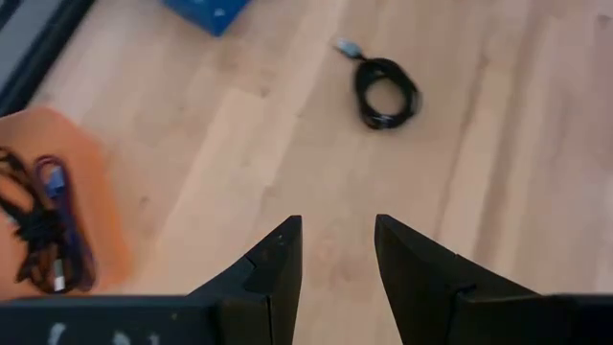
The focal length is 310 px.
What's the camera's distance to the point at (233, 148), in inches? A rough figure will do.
About 14 inches

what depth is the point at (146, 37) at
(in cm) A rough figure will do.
About 38 centimeters

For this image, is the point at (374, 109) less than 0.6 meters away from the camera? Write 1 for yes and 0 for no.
1

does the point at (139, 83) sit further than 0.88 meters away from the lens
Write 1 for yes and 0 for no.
0

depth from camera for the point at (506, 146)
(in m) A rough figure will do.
About 0.37 meters

